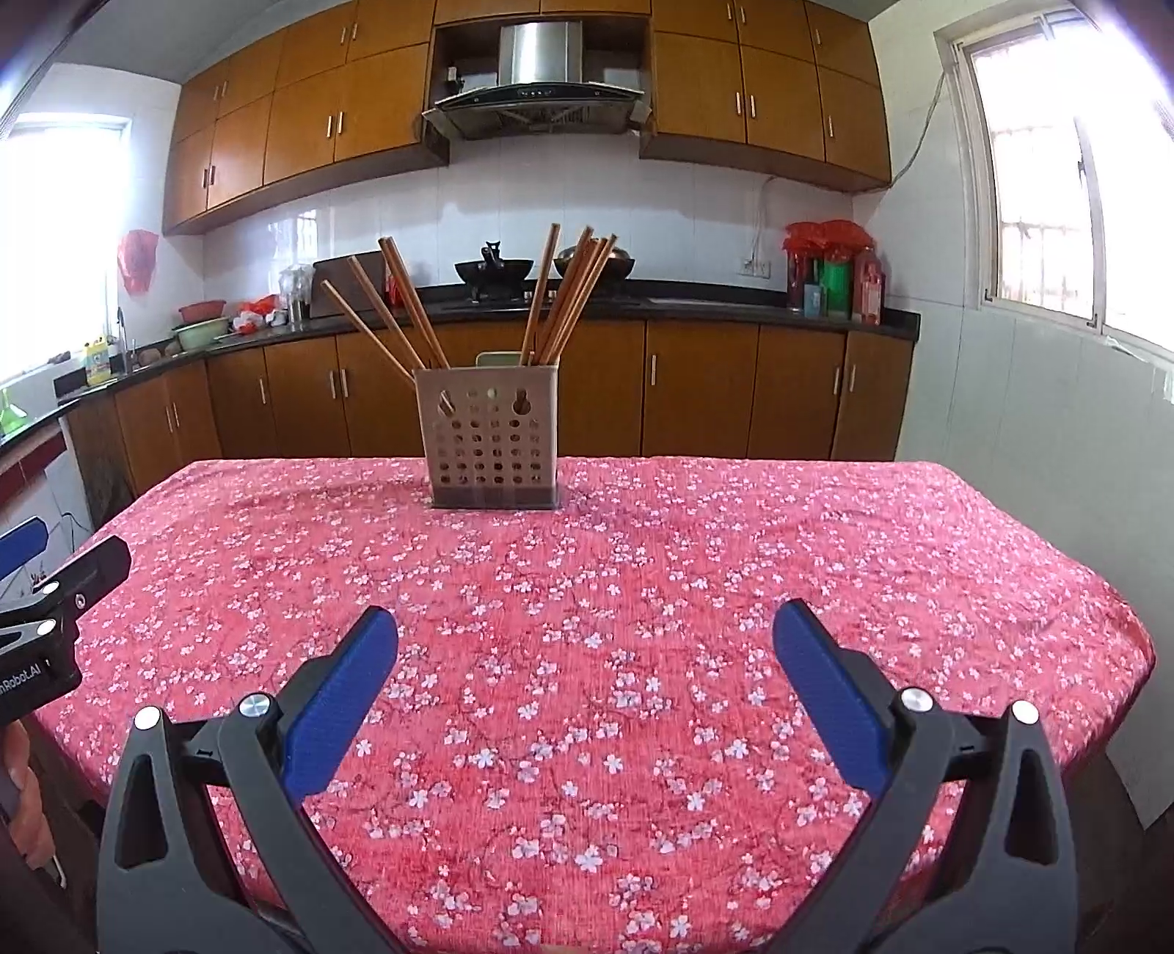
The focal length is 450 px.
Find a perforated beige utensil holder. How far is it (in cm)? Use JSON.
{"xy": [486, 422], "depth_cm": 40.5}
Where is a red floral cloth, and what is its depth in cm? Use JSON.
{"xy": [585, 756], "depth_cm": 19.8}
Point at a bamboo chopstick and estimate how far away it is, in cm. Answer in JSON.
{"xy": [532, 329], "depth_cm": 36.1}
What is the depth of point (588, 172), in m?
1.729
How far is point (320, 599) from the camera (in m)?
0.295
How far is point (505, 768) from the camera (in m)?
0.189
